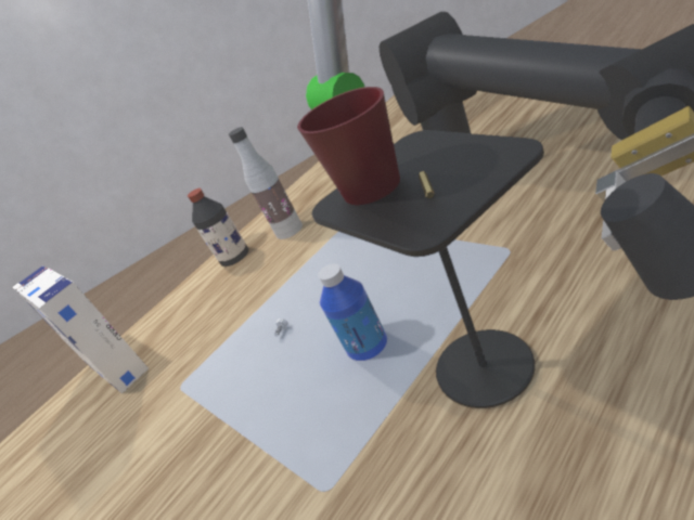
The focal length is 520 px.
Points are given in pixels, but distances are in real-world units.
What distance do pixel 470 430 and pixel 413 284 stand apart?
0.270 metres

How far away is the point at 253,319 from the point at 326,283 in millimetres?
274

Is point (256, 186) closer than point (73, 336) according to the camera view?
No

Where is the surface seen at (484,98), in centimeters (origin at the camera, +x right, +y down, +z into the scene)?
(31.9, -37.7, 122.0)

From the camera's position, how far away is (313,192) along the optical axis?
46.12 inches

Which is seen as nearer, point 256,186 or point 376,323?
point 376,323

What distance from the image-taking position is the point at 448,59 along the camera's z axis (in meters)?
0.775

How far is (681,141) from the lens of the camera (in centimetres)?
52.3

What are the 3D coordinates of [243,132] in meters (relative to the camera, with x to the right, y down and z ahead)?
(-0.189, -0.232, 0.945)

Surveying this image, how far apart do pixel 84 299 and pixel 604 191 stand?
28.42 inches

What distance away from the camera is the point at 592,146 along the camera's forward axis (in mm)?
893

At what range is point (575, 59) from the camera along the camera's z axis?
0.665m

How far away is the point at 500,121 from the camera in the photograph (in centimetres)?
109.4

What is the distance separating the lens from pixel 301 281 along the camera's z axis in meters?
0.907

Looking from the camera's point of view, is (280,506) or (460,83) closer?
(280,506)

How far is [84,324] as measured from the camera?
78.7 cm

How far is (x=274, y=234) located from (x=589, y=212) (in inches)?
23.44
